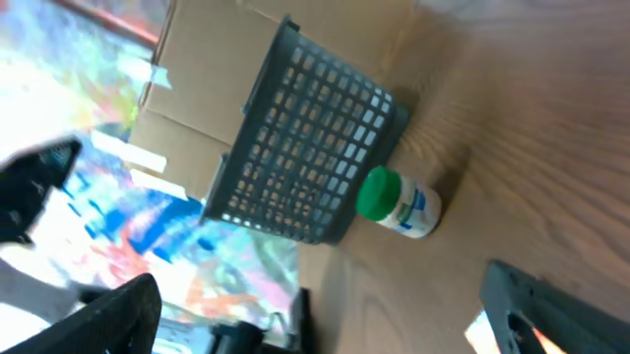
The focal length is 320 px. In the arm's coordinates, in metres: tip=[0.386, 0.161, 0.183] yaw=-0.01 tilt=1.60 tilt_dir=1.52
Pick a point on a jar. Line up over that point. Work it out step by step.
Jar: at (399, 203)
Where the gripper would land: below the picture
Offset right in the picture ≈ -0.040 m
Offset up in the picture ≈ 0.251 m
Picture right, in the arm's axes = (cos(yaw), sin(yaw)) = (cos(-0.01), sin(-0.01)) = (1.000, -0.010)
Picture up, in the arm's axes = (-sin(yaw), cos(yaw)) = (0.010, 1.000)
Move = offset right × picture right + offset up × picture up = -0.040 × (1.000, -0.010) + 0.251 × (0.010, 1.000) = (-0.037, 0.251) m
Goal = tip + move = (0.386, 0.161) + (-0.037, 0.251) = (0.349, 0.412) m
Distance to move = √((-0.037)² + 0.251²) = 0.254 m
Lined up before the move (within 0.02 m)? 0.254 ≥ 0.02, so no
